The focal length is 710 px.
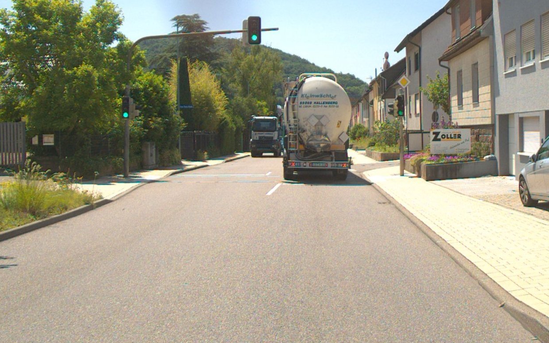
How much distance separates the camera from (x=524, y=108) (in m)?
21.7

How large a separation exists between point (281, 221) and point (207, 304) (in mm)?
6818

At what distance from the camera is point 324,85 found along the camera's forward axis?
25.7 meters

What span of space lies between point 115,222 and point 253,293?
7061 millimetres

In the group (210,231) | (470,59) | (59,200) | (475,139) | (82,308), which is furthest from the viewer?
(470,59)

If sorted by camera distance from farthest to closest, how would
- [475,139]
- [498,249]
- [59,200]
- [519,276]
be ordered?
1. [475,139]
2. [59,200]
3. [498,249]
4. [519,276]

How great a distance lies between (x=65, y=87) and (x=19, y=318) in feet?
69.6

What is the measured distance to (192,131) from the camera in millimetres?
51336

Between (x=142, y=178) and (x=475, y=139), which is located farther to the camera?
(x=142, y=178)

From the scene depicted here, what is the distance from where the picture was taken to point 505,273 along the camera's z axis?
25.5ft

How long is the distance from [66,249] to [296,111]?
52.5 feet

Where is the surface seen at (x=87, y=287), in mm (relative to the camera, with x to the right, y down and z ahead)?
(-1888, 1121, 7500)

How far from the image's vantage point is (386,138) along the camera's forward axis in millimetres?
47823

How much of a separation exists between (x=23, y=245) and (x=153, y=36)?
1880 centimetres

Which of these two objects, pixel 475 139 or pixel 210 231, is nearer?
pixel 210 231

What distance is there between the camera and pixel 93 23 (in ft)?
92.7

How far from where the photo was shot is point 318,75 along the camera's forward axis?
2680 cm

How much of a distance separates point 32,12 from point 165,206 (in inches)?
563

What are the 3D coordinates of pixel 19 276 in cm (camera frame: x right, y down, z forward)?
(-284, 111, 834)

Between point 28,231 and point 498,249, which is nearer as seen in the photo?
point 498,249

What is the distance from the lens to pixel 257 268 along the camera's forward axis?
874 centimetres

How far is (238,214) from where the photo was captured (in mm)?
14837

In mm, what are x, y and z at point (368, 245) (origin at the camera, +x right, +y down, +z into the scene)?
(1373, 1029, 10418)
